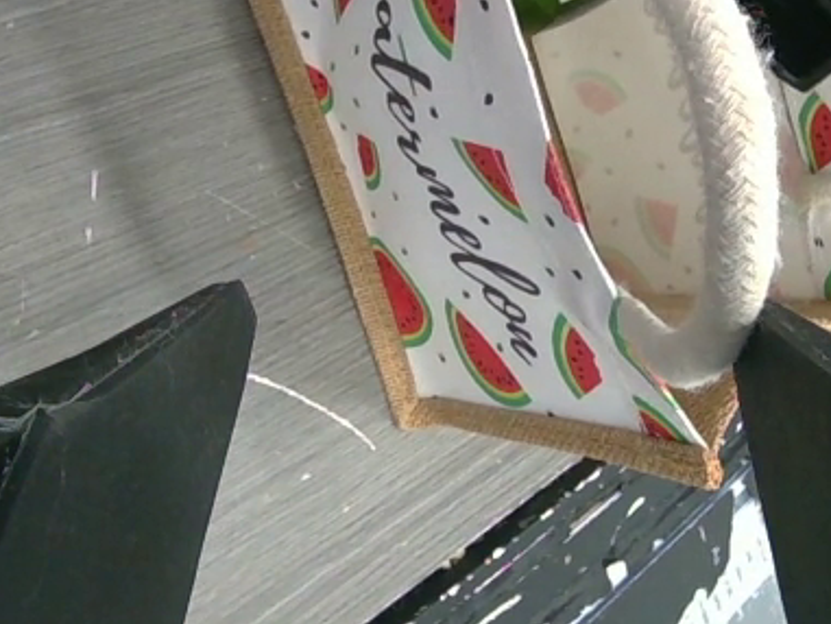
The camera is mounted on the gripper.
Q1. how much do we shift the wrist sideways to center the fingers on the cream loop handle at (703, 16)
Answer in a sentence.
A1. Measured left/right from the fingertips, the cream loop handle at (703, 16) sits 1.2 inches to the right.

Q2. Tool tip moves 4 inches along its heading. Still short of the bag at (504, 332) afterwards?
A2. No.

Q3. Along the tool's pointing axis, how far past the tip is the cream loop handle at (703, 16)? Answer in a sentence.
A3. The cream loop handle at (703, 16) lies ahead of the gripper tips, along the gripper axis, by 0.4 inches.

